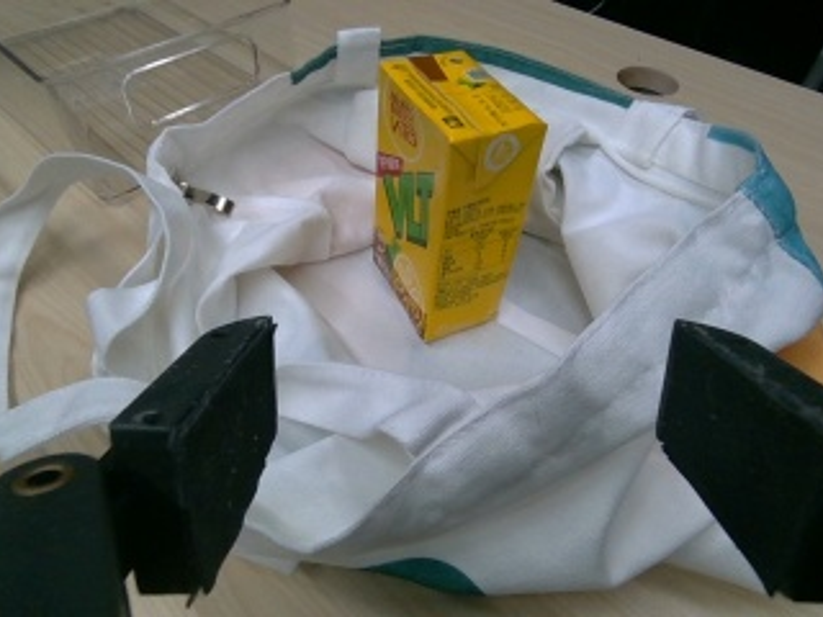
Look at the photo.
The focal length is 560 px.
The maximum extent of the yellow drink carton is roughly one hundred twenty-one millimetres.
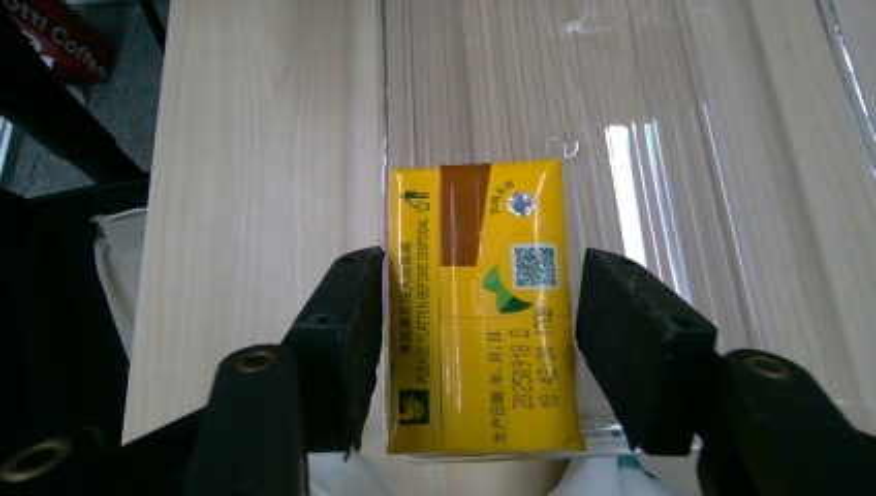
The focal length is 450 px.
The maximum extent of the carton is roughly fifty-three millimetres.
